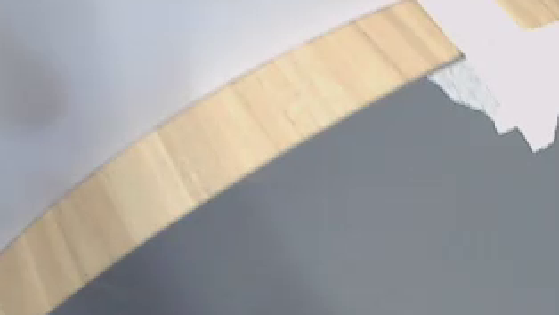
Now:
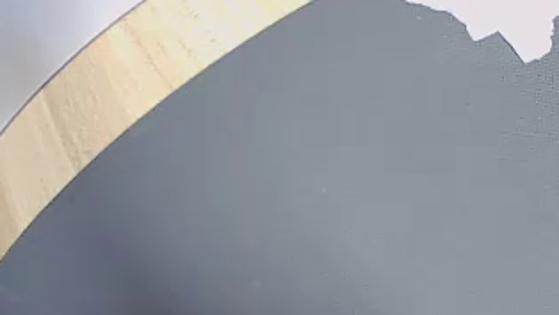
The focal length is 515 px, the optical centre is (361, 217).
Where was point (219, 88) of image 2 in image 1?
[317, 155]
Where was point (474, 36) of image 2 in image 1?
[499, 131]
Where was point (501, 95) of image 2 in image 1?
[514, 176]
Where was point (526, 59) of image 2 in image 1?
[534, 149]
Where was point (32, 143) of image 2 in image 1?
[149, 173]
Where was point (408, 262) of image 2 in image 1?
[444, 288]
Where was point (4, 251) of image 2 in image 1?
[116, 258]
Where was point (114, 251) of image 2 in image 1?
[231, 267]
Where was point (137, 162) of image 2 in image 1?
[252, 203]
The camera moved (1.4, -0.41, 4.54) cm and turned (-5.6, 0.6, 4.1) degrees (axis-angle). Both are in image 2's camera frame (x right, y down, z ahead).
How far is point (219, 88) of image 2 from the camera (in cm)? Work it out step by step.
In image 1: (317, 155)
Lens distortion: too large to triangulate
Depth by eye ≈ 10.2 cm
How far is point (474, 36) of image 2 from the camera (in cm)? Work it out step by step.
In image 1: (499, 131)
Lens distortion: too large to triangulate
Depth by eye ≈ 10.9 cm
